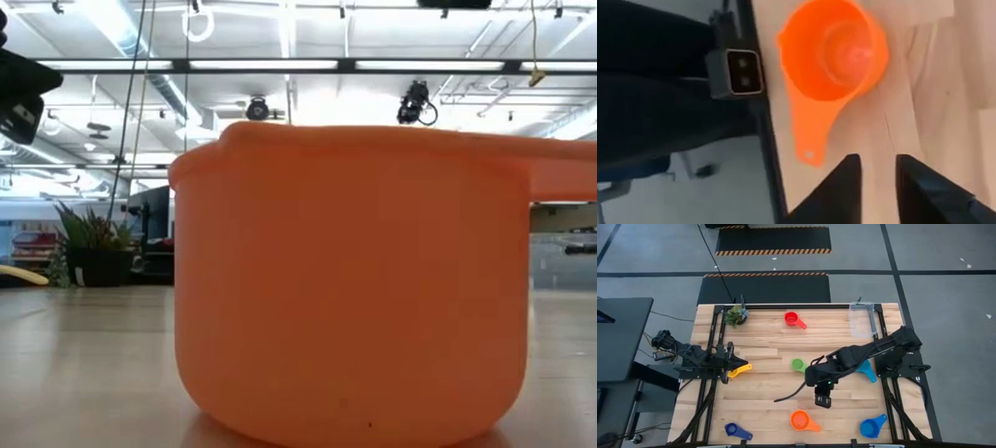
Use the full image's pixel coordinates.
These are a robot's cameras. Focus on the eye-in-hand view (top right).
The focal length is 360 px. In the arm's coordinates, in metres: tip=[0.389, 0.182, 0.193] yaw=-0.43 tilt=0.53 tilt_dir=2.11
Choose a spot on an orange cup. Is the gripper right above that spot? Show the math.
Orange cup: pixel (833, 47)
Spot straight below the gripper: (969, 114)
Gap right in the image ≈ -0.118 m
Gap up in the image ≈ 0.057 m
Image right, in the arm's axes = (cos(yaw), sin(yaw)) = (cos(-0.43), sin(-0.43)) = (0.909, -0.417)
Image up, in the arm's axes = (-sin(yaw), cos(yaw)) = (0.417, 0.909)
Move = gap right · image right + gap up · image up = -0.118 · (0.909, -0.417) + 0.057 · (0.417, 0.909) = (-0.083, 0.101) m
Goal = tip + move = (0.389, 0.182) + (-0.083, 0.101) = (0.306, 0.283) m
Length of the move = √((-0.083)² + 0.101²) = 0.131 m
Lined up (within 0.02 m)? 0.131 ≥ 0.02, so no
